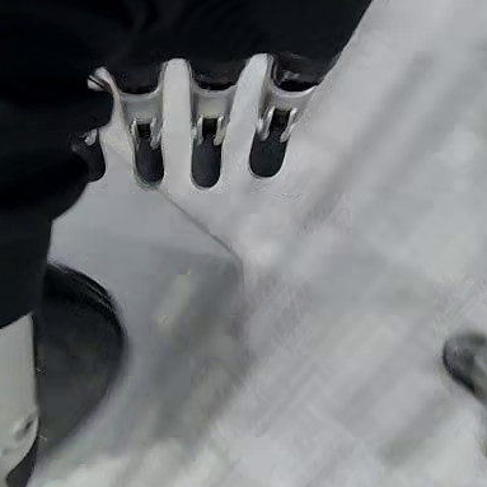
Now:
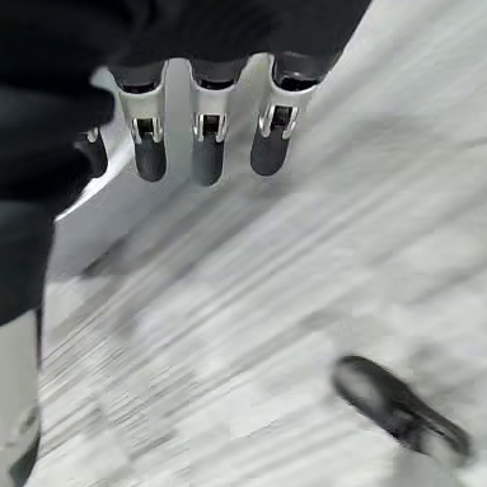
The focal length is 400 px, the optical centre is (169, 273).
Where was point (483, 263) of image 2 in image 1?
[425, 415]
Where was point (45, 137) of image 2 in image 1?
on the gripper
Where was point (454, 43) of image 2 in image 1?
[339, 248]
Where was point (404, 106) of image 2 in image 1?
[320, 296]
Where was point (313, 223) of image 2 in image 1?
[283, 395]
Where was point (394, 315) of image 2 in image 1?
[372, 472]
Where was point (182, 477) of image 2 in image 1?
out of view
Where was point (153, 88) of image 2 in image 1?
on the gripper
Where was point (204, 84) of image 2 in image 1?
on the gripper
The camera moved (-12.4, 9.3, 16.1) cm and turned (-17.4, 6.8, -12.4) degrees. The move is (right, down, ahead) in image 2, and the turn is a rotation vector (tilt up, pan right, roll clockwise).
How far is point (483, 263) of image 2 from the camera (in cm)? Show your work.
Same point in image 1: (425, 415)
Lens distortion: small
Without the rotation = (425, 415) rotated by (17.4, -6.8, 12.4) degrees = (329, 324)
Parallax in x = 329 − 483 = -154 px
Pixels from centre = 329 − 169 = 160 px
Depth = (focal length × move right − pixels from centre × move ahead) / parallax = (400 × (-12.4) − 160 × 16.1) / (-154) = (-4960 − 2576) / (-154) = -7536 / (-154) = 48.9 cm
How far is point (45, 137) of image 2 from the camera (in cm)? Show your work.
Same point in image 1: it moves with the camera, so can't triangulate
Estimated depth ≈ 5.3 cm
